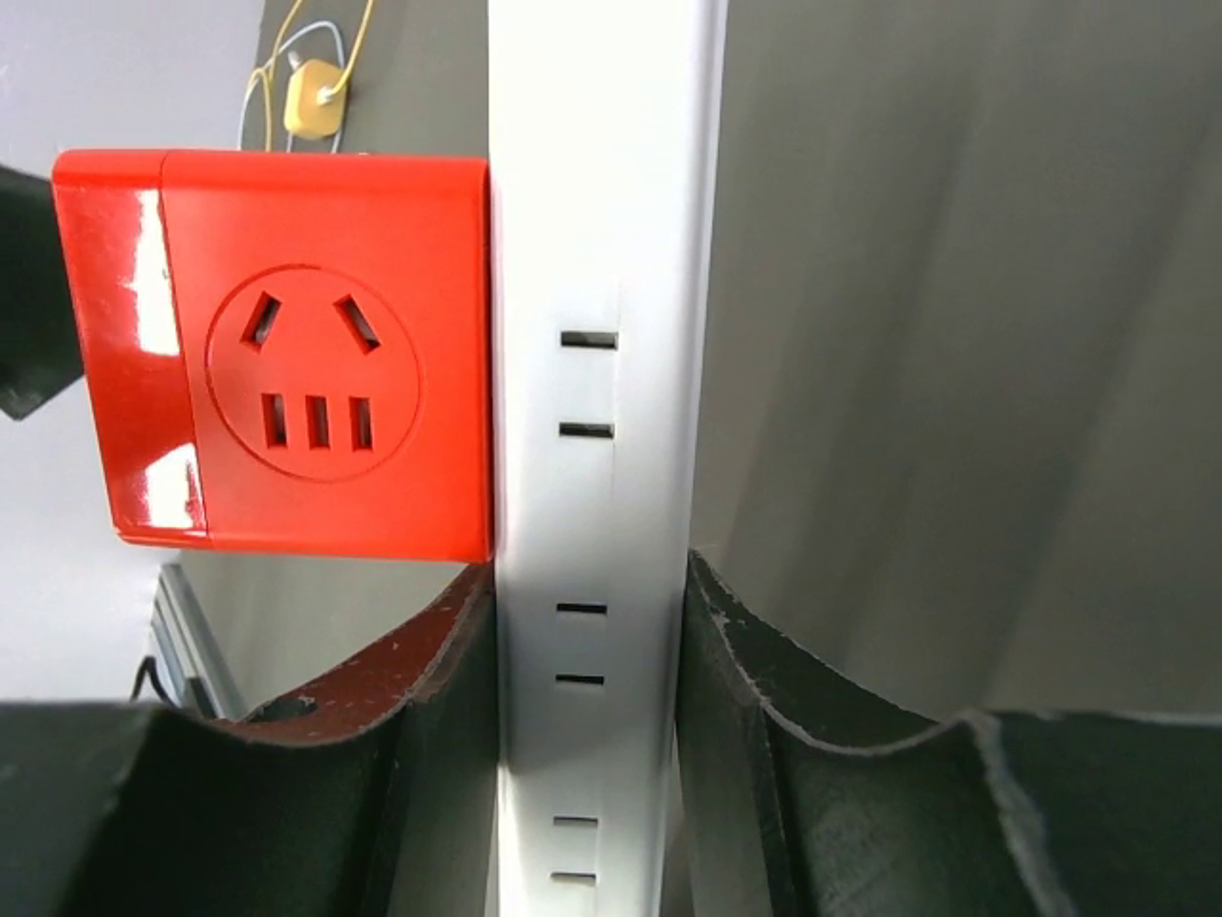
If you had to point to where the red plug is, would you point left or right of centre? Left.
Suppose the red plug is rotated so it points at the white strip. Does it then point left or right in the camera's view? Right.
